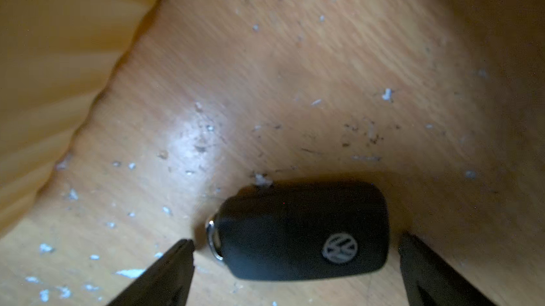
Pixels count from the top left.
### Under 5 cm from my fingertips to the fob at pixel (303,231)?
Yes.

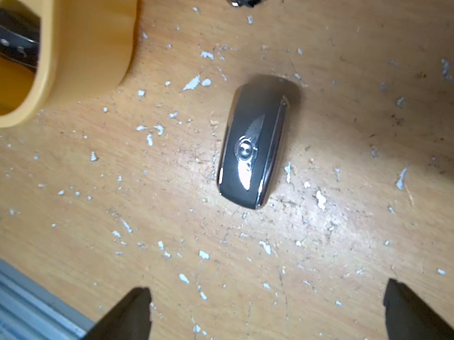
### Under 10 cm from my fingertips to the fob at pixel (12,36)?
No.

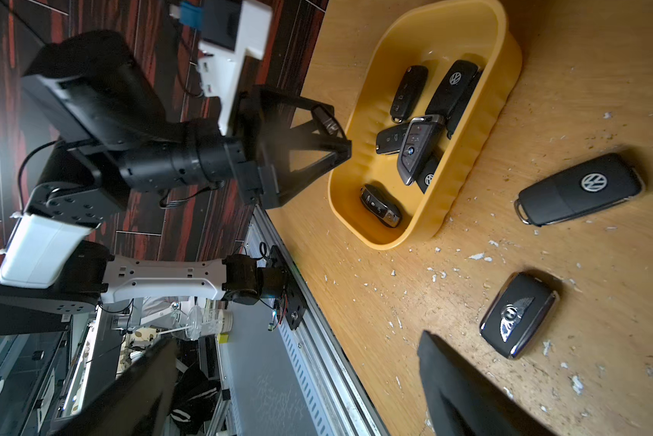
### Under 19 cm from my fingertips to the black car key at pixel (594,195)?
No.

